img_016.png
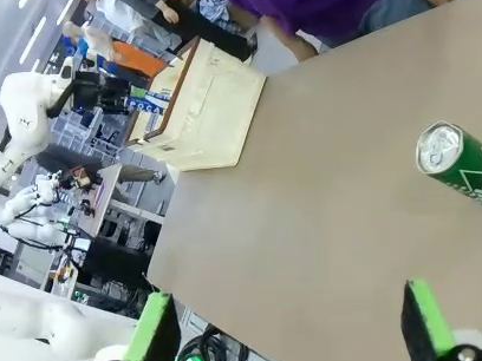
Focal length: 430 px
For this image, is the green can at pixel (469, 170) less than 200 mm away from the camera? no
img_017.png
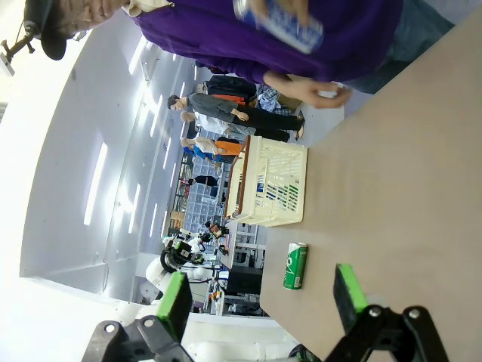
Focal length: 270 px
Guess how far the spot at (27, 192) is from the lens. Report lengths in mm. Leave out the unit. 1944
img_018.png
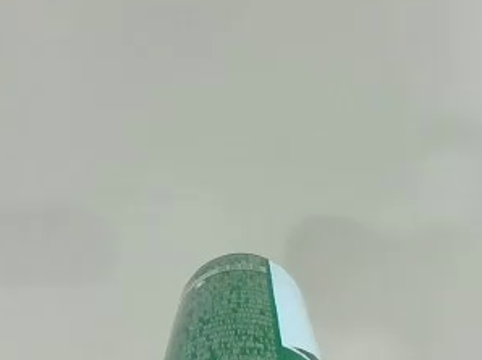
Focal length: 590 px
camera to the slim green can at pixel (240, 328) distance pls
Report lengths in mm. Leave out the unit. 151
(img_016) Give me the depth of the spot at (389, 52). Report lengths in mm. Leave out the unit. 667
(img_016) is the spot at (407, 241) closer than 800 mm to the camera yes
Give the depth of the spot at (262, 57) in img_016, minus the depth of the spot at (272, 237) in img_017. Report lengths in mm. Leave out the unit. 2074
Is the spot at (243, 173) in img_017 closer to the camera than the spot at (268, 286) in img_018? no
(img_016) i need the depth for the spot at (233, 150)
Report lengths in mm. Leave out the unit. 1009
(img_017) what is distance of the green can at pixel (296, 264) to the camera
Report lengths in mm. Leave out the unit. 730
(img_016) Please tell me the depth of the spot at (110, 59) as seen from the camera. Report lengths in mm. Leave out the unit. 4439
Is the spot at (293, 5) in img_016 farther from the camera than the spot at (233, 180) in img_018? yes
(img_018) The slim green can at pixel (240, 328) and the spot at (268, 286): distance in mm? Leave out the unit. 32
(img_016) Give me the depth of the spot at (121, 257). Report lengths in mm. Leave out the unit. 3870
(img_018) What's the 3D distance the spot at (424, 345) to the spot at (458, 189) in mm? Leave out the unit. 105
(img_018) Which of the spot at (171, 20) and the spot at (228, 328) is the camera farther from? spot at (171, 20)
